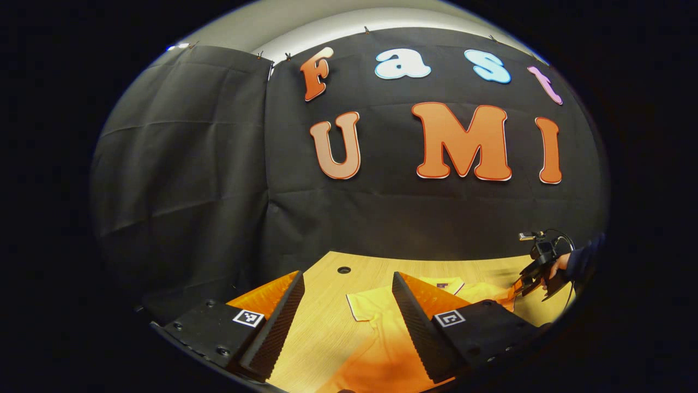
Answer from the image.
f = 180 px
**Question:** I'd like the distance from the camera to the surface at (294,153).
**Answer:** Its depth is about 82.1cm.

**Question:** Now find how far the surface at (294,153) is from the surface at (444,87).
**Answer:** I get 77.3cm.

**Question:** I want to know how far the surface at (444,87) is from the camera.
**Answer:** The depth is 46.8cm.

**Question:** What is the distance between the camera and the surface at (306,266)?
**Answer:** 82.7cm, roughly.

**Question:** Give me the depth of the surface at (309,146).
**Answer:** Estimated at 79.5cm.

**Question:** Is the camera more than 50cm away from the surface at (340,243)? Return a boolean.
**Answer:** true

